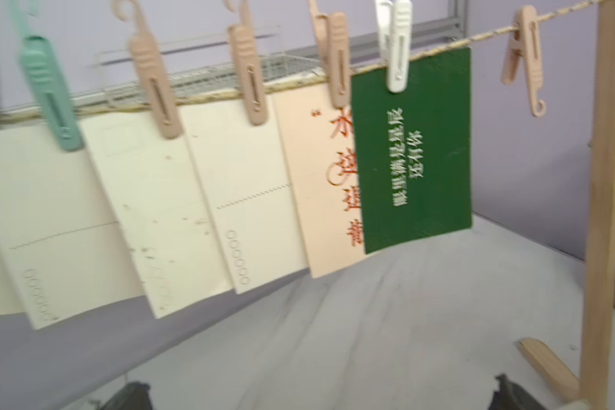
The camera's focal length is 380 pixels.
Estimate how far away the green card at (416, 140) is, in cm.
28.4
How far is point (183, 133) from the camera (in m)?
0.233
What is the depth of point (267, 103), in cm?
24.1
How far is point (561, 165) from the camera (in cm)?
75.1
